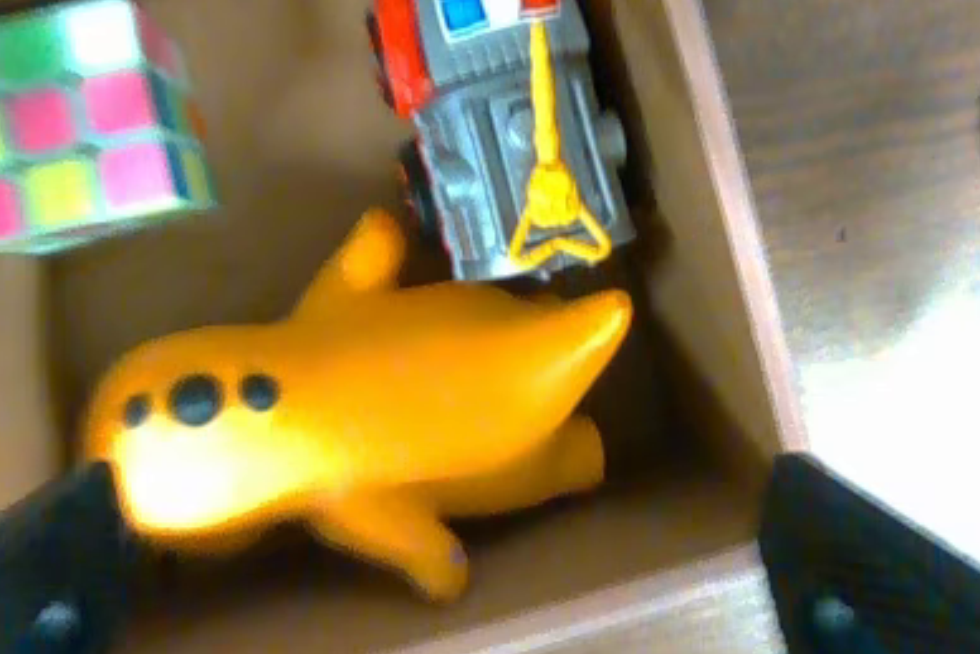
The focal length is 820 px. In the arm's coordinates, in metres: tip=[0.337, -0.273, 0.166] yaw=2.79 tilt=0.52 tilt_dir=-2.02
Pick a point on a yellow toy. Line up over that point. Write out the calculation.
Yellow toy: pixel (367, 420)
Where the gripper would land: (422, 371)
Gap right in the picture ≈ -0.014 m
Gap up in the picture ≈ -0.012 m
Picture right, in the arm's axes = (cos(yaw), sin(yaw)) = (cos(2.79), sin(2.79)) = (-0.939, 0.344)
Picture up, in the arm's axes = (-sin(yaw), cos(yaw)) = (-0.344, -0.939)
Move = gap right * picture right + gap up * picture up = -0.014 * (-0.939, 0.344) + (-0.012) * (-0.344, -0.939) = (0.017, 0.006) m
Target = tip + move = (0.337, -0.273) + (0.017, 0.006) = (0.354, -0.267) m
Length of the move = sqrt(0.017^2 + 0.006^2) = 0.018 m
Lined up already (within 0.02 m)? 0.018 < 0.02, so yes
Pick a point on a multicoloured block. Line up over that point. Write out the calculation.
Multicoloured block: pixel (64, 124)
Where the gripper would land: (422, 371)
Gap right in the picture ≈ -0.093 m
Gap up in the picture ≈ 0.061 m
Picture right, in the arm's axes = (cos(yaw), sin(yaw)) = (cos(2.79), sin(2.79)) = (-0.939, 0.344)
Picture up, in the arm's axes = (-sin(yaw), cos(yaw)) = (-0.344, -0.939)
Move = gap right * picture right + gap up * picture up = -0.093 * (-0.939, 0.344) + 0.061 * (-0.344, -0.939) = (0.066, -0.089) m
Target = tip + move = (0.337, -0.273) + (0.066, -0.089) = (0.403, -0.362) m
Length of the move = sqrt(0.066^2 + (-0.089)^2) = 0.111 m
Lined up already (within 0.02 m)? 0.111 >= 0.02, so no
